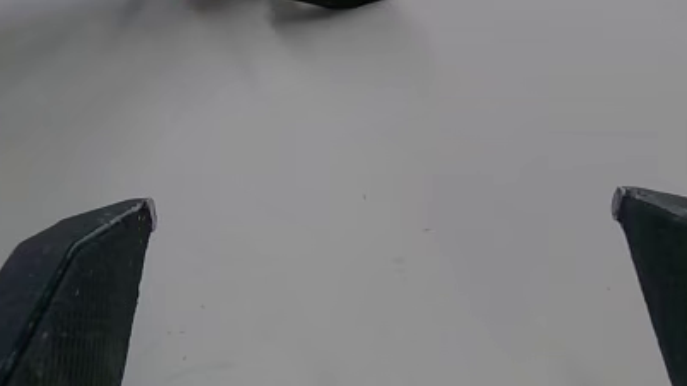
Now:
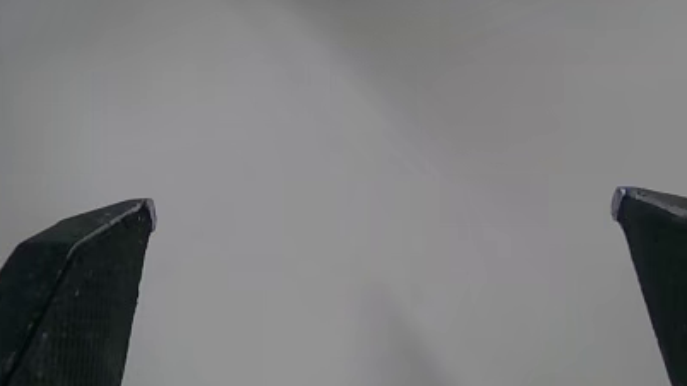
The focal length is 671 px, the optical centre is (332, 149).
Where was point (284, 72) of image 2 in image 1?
[357, 192]
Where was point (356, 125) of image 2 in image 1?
[424, 257]
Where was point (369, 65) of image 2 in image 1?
[441, 203]
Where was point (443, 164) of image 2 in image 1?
[507, 311]
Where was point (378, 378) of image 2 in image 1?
out of view
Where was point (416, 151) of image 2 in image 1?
[481, 293]
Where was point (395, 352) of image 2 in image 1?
out of view
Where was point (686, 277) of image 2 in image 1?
on the gripper
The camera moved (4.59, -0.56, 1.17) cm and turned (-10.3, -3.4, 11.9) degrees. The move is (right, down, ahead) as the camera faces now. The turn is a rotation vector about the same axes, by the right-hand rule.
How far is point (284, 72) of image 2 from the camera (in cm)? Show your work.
Match in image 1: (357, 192)
Lens distortion: small
Without the rotation = (357, 192) rotated by (10.3, 3.4, -11.9) degrees = (393, 61)
Shift in x = 393 − 284 = 109 px
Pixels from centre = 393 − 332 = 61 px
Depth = (focal length × move right − pixels from centre × move ahead) ÷ shift = (671 × 4.59 − 61 × 1.17) ÷ 109 = (3079.89 − 71.37) ÷ 109 = 3008.52 ÷ 109 = 27.6 cm
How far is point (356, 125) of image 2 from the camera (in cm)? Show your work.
Match in image 1: (424, 257)
Lens distortion: small
Without the rotation = (424, 257) rotated by (10.3, 3.4, -11.9) degrees = (472, 111)
Shift in x = 472 − 356 = 116 px
Pixels from centre = 472 − 332 = 140 px
Depth = (focal length × move right − pixels from centre × move ahead) ÷ shift = (671 × 4.59 − 140 × 1.17) ÷ 116 = (3079.89 − 163.8) ÷ 116 = 2916.09 ÷ 116 = 25.1 cm
